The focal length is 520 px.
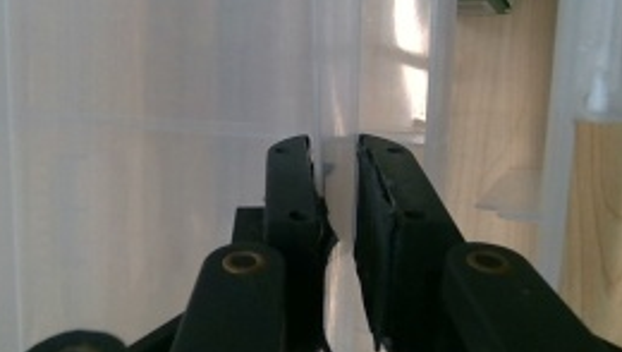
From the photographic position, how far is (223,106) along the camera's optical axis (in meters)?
0.184

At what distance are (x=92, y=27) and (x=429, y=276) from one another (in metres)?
0.178

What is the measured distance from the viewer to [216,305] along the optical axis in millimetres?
65

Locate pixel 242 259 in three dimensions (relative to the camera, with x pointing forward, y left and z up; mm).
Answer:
(76, 10, -12)

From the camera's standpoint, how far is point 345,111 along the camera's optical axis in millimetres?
110

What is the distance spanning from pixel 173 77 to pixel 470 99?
0.135 m

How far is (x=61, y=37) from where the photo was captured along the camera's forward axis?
0.209 meters

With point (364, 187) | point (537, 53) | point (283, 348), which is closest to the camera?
point (283, 348)

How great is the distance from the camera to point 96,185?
213 millimetres

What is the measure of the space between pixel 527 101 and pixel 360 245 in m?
0.166

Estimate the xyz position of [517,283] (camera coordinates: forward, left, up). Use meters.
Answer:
(0.070, -0.027, -0.014)

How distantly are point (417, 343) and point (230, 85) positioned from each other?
0.124 metres

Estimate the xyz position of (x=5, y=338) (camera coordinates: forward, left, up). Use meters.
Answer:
(0.240, 0.144, -0.077)

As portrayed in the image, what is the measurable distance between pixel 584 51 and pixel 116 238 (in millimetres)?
180

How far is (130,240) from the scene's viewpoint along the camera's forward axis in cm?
21.1

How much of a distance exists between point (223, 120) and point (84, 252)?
9.3cm

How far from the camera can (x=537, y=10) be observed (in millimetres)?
226

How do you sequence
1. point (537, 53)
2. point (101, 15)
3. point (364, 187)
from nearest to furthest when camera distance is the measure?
point (364, 187) → point (101, 15) → point (537, 53)

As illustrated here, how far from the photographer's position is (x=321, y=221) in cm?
8.9

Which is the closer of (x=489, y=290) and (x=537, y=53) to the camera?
(x=489, y=290)

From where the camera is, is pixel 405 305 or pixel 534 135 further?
pixel 534 135

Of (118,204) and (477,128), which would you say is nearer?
(118,204)

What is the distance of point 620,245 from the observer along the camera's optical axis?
225 millimetres
